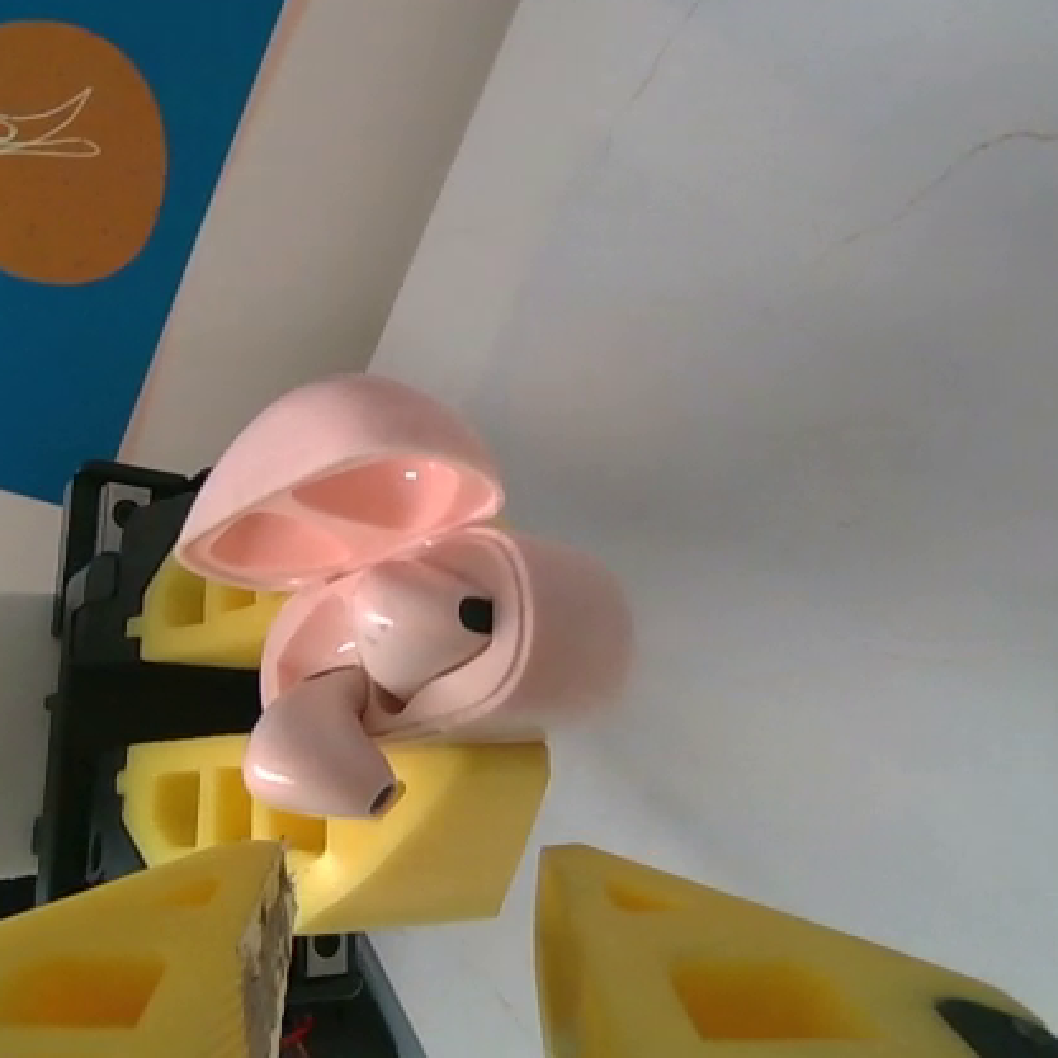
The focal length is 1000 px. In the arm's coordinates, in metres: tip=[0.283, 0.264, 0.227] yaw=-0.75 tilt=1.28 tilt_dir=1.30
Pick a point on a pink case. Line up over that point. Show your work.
Pink case: pixel (356, 473)
Spot straight below the gripper: right of the image
Error right in the image ~ 0.004 m
Error up in the image ~ 0.042 m
Image right, in the arm's axes = (cos(yaw), sin(yaw)) = (cos(-0.75), sin(-0.75)) = (0.732, -0.682)
Image up, in the arm's axes = (-sin(yaw), cos(yaw)) = (0.682, 0.732)
Move = error right * image right + error up * image up = 0.004 * (0.732, -0.682) + 0.042 * (0.682, 0.732) = (0.032, 0.028) m
Target = tip + move = (0.283, 0.264) + (0.032, 0.028) = (0.315, 0.292) m
Distance to move = sqrt(0.032**2 + 0.028**2) = 0.043 m
Lined up before moving (within 0.02 m)? 0.043 >= 0.02, so no
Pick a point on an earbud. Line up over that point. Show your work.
Earbud: pixel (422, 620)
Spot straight below the gripper: right of the image
Error right in the image ~ 0.007 m, after correcting for the viewing angle (in raw pixels, the point is left of the landing spot)
Error up in the image ~ 0.025 m
Image right, in the arm's axes = (cos(yaw), sin(yaw)) = (cos(-0.75), sin(-0.75)) = (0.732, -0.682)
Image up, in the arm's axes = (-sin(yaw), cos(yaw)) = (0.682, 0.732)
Move = error right * image right + error up * image up = 0.007 * (0.732, -0.682) + 0.025 * (0.682, 0.732) = (0.022, 0.014) m
Target = tip + move = (0.283, 0.264) + (0.022, 0.014) = (0.305, 0.278) m
Distance to move = sqrt(0.022**2 + 0.014**2) = 0.026 m
Lined up before moving (within 0.02 m)? 0.026 >= 0.02, so no
